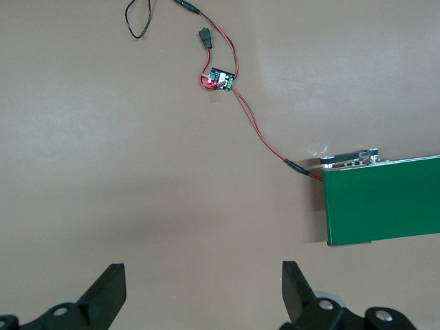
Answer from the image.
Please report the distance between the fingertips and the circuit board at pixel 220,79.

446mm

